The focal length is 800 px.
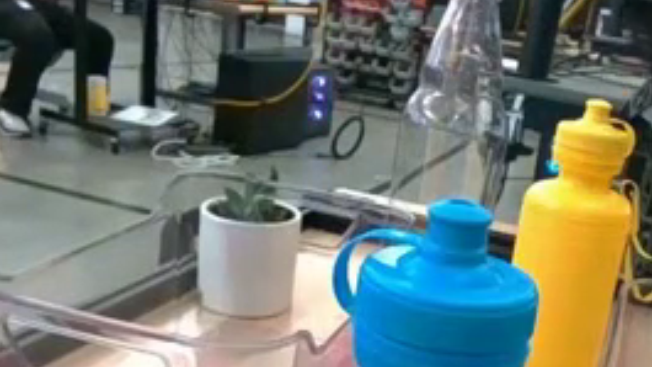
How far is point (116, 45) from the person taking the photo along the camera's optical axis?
515.7cm

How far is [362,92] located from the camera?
17.236ft

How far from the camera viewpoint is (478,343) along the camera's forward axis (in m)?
0.182

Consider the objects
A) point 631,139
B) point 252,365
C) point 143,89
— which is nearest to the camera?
point 252,365

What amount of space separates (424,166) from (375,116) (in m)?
5.116

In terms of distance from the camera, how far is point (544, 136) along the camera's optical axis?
1137 mm

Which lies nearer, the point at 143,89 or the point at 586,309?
the point at 586,309

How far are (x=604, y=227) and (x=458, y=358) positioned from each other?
0.342m

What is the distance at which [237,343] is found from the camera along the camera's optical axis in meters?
0.315

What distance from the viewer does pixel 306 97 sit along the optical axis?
508.2cm

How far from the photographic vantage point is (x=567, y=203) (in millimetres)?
496

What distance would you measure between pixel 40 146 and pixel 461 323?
463.2cm

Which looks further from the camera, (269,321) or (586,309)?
(269,321)

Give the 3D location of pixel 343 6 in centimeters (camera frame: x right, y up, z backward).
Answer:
(12.4, 105.9, -504.9)

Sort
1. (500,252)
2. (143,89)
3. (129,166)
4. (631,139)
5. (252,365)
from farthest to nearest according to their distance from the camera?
(143,89), (129,166), (500,252), (631,139), (252,365)

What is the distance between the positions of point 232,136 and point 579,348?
438.8 cm

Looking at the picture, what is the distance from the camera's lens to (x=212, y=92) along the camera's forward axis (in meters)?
4.909

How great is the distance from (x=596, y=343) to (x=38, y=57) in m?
4.460

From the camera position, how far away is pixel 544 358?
517mm

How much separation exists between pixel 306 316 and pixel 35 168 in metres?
3.789

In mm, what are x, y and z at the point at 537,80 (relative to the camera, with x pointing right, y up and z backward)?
(303, 147, -1136)

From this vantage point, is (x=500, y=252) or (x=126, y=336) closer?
(x=126, y=336)

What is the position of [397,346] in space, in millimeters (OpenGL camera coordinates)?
(17, -38, -185)
